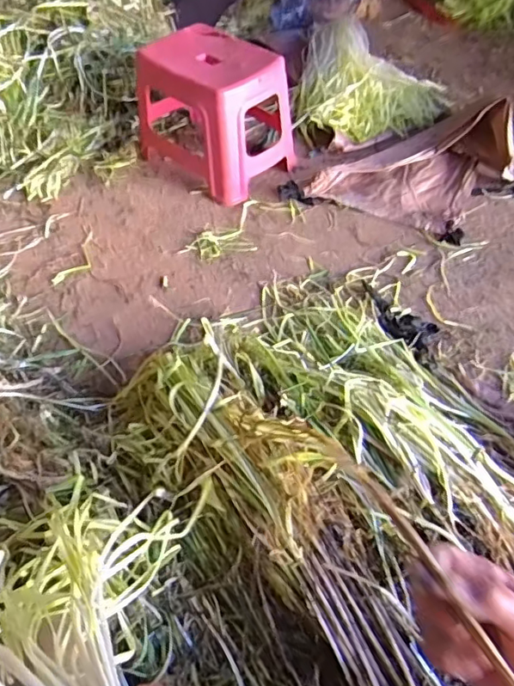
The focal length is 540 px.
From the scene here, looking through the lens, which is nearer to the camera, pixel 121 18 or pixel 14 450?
pixel 14 450

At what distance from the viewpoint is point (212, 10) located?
167.4 cm

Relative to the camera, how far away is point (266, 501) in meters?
0.676

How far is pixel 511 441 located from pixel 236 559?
1.530 ft

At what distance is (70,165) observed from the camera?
4.391 feet

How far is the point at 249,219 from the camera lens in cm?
123.2

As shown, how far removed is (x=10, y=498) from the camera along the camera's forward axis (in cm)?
77.0

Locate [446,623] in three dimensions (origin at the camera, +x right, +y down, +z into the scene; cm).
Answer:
(12.0, 17.7, 34.3)

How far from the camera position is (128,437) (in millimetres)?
822

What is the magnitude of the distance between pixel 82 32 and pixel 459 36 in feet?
3.768

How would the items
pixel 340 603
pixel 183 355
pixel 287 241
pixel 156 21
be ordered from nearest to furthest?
pixel 340 603 → pixel 183 355 → pixel 287 241 → pixel 156 21

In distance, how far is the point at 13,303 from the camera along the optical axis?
1.072 metres

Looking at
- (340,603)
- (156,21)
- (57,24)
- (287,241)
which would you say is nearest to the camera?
(340,603)

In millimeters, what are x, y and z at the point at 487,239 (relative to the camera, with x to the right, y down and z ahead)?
(504, -226, 1186)

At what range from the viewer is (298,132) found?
141.3 cm

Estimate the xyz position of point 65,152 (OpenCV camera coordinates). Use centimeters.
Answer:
(-47.7, -47.5, 135.5)

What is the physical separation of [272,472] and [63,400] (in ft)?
1.339

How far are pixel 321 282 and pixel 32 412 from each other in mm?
591

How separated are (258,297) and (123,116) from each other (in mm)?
686

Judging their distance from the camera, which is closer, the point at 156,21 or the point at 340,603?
the point at 340,603

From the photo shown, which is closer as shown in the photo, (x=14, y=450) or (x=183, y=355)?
(x=14, y=450)

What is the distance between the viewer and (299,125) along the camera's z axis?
4.665 ft

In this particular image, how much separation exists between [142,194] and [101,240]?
6.65 inches
